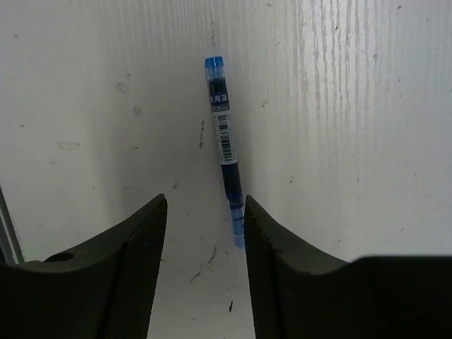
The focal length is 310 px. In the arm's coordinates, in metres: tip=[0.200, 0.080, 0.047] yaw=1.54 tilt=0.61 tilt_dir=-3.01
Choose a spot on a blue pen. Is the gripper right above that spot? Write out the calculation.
Blue pen: pixel (224, 143)
Going straight down, the gripper lands at: (213, 176)
Gap right in the picture ≈ 0.006 m
Gap up in the picture ≈ 0.022 m
Picture right, in the arm's axes = (cos(yaw), sin(yaw)) = (cos(1.54), sin(1.54)) = (0.031, 1.000)
Picture up, in the arm's axes = (-sin(yaw), cos(yaw)) = (-1.000, 0.031)
Move = gap right · picture right + gap up · picture up = 0.006 · (0.031, 1.000) + 0.022 · (-1.000, 0.031) = (-0.022, 0.007) m
Target = tip + move = (0.200, 0.080) + (-0.022, 0.007) = (0.178, 0.087) m
Distance to move = √((-0.022)² + 0.007²) = 0.023 m
Lined up (within 0.02 m)? 0.023 ≥ 0.02, so no
